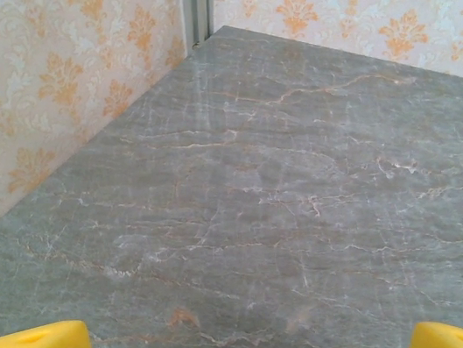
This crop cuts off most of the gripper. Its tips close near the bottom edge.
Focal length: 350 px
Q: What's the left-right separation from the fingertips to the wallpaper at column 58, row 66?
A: 18.7 cm to the left.
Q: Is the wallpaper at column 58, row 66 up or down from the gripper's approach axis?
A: Up.
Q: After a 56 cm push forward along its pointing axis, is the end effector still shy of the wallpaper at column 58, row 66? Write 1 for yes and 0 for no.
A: 0
